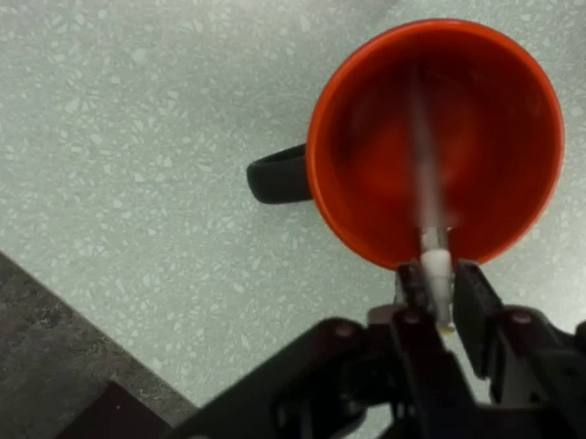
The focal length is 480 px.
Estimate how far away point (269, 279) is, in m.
0.274
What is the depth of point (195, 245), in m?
0.269
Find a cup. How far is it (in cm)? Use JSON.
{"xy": [488, 90], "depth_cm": 20.0}
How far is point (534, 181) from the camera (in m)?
0.180
